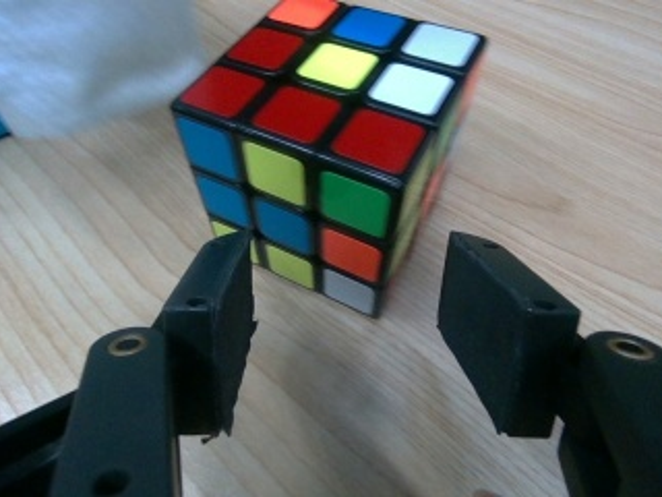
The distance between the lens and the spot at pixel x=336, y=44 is 9.6 cm.
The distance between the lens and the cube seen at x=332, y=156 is 8.7 cm.
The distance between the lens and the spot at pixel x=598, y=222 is 14.9 cm.
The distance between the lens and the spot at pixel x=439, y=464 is 10.8 cm.
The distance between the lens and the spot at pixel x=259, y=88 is 9.9 cm.
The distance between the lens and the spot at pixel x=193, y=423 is 7.1 cm.
